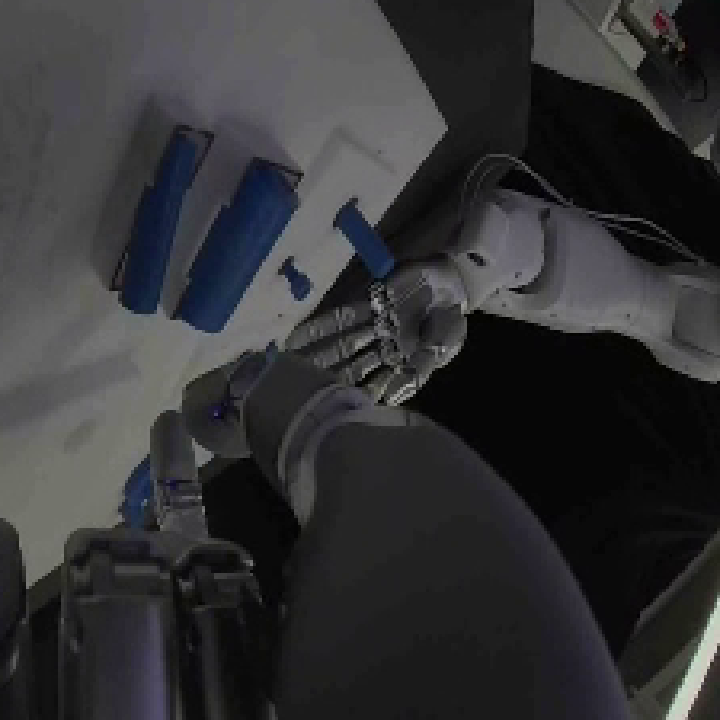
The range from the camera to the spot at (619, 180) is 118.3 cm.
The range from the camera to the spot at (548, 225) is 48.6 cm.
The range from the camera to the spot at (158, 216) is 13.8 cm.
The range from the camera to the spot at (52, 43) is 8.7 cm.
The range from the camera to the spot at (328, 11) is 16.9 cm.
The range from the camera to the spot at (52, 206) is 12.1 cm.
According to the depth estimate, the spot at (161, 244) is 14.1 cm from the camera.
